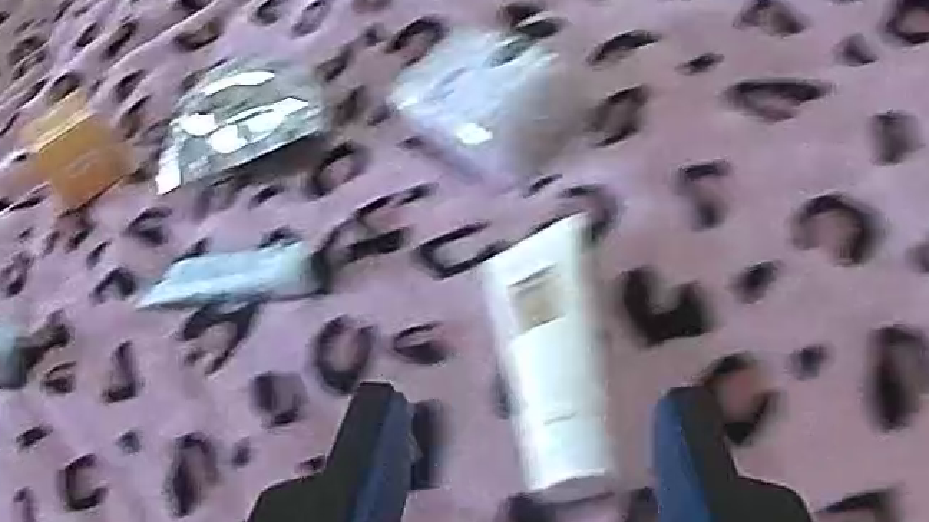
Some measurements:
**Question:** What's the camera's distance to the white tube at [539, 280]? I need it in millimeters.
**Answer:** It's 336 millimeters away.

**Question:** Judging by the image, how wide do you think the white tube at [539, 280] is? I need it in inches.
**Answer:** roughly 1.4 inches

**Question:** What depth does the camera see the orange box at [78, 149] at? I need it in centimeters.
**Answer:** 48.2 centimeters or so.

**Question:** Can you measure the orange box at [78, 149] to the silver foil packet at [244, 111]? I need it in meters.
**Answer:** Around 0.122 meters.

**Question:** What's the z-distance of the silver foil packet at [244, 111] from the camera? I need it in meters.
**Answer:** Estimated at 0.457 meters.

